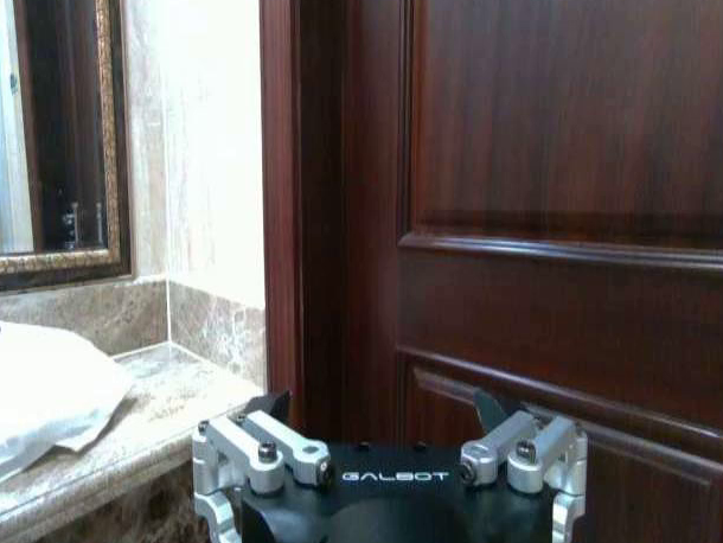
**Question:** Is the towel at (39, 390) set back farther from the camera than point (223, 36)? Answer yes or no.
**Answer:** No

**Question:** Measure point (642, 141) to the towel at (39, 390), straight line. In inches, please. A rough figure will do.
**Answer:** About 30 inches

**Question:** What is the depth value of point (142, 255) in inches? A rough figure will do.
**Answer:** About 33 inches

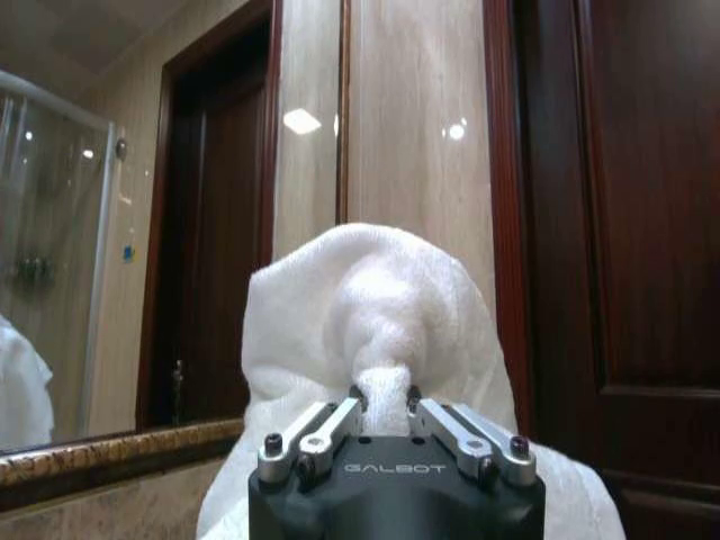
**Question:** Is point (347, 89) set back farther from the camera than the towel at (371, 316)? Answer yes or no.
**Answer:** Yes

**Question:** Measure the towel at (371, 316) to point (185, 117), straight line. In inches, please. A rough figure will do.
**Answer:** About 65 inches

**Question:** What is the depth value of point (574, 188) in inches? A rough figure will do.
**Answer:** About 32 inches

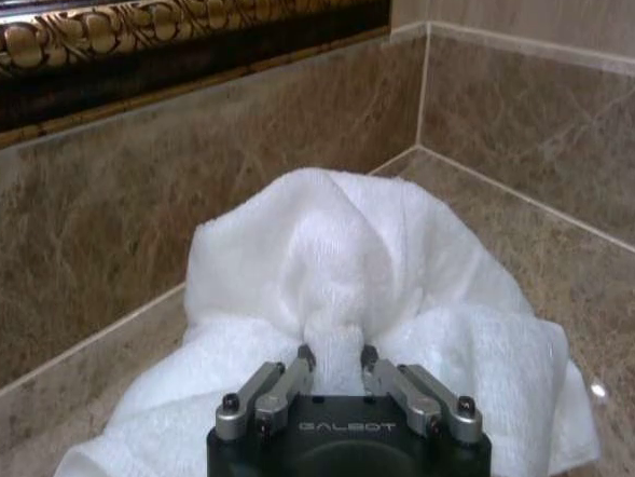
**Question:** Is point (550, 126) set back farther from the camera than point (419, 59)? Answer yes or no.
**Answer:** No

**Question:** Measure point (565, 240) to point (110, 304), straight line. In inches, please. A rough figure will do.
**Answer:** About 15 inches

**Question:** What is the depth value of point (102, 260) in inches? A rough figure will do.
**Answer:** About 10 inches

